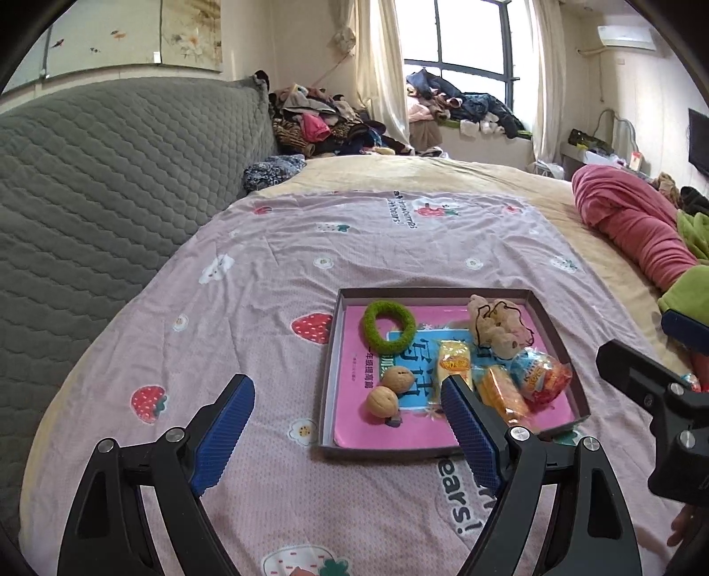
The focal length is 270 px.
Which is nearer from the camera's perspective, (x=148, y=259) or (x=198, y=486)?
(x=198, y=486)

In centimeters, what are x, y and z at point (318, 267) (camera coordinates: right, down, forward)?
(-5.6, -6.3, 47.8)

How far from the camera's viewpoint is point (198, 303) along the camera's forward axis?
0.422 meters

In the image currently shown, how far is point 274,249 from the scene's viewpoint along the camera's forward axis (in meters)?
0.541

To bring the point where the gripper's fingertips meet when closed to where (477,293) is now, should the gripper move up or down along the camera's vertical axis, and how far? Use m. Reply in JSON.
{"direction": "up", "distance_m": 0.050}

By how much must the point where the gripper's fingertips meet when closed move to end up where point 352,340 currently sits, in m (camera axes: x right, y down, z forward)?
(0.003, 0.014, 0.226)

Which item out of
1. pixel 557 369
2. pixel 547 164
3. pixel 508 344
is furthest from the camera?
pixel 547 164

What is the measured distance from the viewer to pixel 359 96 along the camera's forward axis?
74.60 inches

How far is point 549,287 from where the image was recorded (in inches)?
16.01

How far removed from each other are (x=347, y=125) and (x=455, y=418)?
188.4cm

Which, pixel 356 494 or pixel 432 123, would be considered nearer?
pixel 356 494

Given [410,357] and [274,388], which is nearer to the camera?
[274,388]

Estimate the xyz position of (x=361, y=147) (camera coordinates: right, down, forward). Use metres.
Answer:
(0.073, -1.015, 1.577)

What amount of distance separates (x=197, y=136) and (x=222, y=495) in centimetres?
101.8

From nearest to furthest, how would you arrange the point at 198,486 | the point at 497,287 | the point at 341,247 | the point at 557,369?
the point at 198,486
the point at 557,369
the point at 497,287
the point at 341,247

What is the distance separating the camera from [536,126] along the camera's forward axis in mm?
1828

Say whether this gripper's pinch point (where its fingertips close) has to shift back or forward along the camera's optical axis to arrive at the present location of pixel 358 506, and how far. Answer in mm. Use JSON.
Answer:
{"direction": "forward", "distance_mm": 69}

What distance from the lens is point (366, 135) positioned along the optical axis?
1585mm

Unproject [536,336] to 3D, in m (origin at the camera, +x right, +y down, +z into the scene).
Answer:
(0.271, 0.047, 0.329)

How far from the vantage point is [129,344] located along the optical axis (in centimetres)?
34.1

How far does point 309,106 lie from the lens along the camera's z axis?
4.788ft

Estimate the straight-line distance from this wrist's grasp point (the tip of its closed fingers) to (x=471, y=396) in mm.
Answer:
59

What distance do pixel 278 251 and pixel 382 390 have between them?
0.373 m

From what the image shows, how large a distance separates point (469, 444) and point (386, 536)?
180 millimetres

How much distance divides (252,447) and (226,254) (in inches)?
16.46

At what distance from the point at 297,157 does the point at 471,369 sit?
1.333 metres

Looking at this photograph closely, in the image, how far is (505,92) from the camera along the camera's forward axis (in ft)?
7.167
